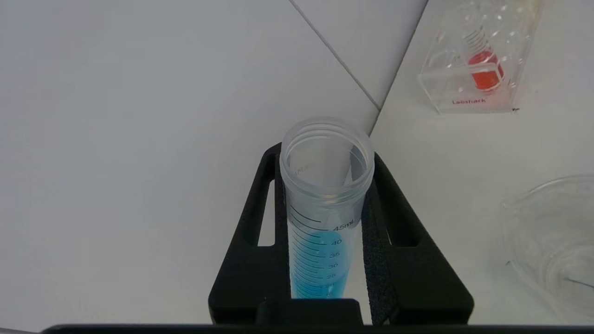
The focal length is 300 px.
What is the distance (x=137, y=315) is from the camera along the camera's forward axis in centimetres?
26.3

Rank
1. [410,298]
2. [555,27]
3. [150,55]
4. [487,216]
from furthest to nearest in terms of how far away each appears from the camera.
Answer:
1. [555,27]
2. [487,216]
3. [150,55]
4. [410,298]

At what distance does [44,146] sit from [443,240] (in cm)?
38.0

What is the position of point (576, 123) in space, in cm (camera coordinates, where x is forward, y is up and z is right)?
(29.2, 4.1, 27.8)

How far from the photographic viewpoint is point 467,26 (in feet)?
0.993

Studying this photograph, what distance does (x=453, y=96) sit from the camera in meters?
0.349

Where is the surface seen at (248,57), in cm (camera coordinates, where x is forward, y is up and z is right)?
(31.1, 11.1, -4.7)

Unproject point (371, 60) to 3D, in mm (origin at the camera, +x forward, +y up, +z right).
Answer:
(439, 153, 114)

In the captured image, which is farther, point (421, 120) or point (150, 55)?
point (421, 120)

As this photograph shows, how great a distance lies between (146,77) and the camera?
256 mm

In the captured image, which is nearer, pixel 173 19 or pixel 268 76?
pixel 173 19

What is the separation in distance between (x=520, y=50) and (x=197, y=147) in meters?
0.369

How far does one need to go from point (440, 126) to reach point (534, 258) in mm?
189

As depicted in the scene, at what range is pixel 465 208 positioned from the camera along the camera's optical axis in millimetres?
325

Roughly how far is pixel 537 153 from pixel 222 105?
0.323m

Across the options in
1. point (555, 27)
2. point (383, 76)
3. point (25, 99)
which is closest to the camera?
point (25, 99)

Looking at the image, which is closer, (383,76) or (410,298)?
(410,298)

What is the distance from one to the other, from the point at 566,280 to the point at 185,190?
0.332 metres

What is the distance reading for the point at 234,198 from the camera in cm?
31.1

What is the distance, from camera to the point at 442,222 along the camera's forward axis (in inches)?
13.25

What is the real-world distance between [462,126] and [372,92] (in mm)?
134

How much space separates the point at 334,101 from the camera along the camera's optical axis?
0.397m

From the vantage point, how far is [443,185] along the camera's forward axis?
35.5 centimetres
